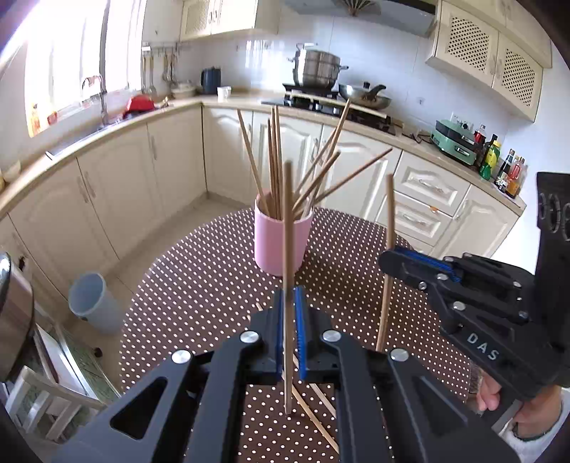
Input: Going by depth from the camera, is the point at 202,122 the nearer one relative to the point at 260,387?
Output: No.
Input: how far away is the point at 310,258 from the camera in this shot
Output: That's 16.2 in.
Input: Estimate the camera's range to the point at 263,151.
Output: The camera is 48.3 in from the point at 263,151.
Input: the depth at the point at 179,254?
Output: The depth is 15.0 in.
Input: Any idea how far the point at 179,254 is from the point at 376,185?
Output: 41.2 in or so.
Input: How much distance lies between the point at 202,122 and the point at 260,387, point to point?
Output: approx 59.1 in
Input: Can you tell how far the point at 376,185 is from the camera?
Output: The camera is 43.3 in from the point at 376,185.
